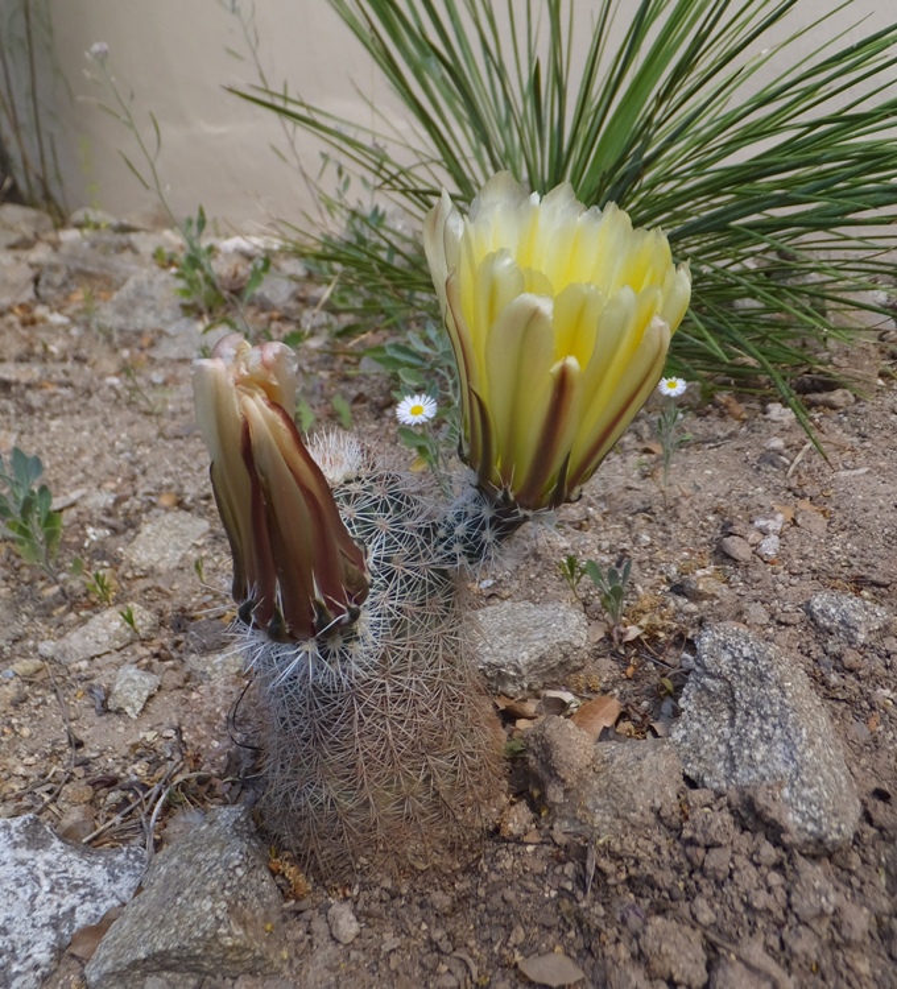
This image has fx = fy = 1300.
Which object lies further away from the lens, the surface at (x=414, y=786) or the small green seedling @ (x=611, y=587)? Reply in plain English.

Given the surface at (x=414, y=786) and the small green seedling @ (x=611, y=587), the farther one from the lens is the small green seedling @ (x=611, y=587).

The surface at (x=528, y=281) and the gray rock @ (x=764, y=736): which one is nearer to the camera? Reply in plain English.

Between the surface at (x=528, y=281) and the gray rock @ (x=764, y=736), the one closer to the camera is the surface at (x=528, y=281).

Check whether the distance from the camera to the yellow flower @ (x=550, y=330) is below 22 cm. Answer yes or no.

No

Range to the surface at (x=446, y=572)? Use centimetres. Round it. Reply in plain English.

From the viewpoint of this photo, the surface at (x=446, y=572) is 44 cm away.

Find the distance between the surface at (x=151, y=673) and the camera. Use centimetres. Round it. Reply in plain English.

The surface at (x=151, y=673) appears at a camera distance of 58 cm.

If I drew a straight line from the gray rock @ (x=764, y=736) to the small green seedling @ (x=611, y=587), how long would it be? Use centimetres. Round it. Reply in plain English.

The Euclidean distance from the gray rock @ (x=764, y=736) to the small green seedling @ (x=611, y=587) measures 10 cm.

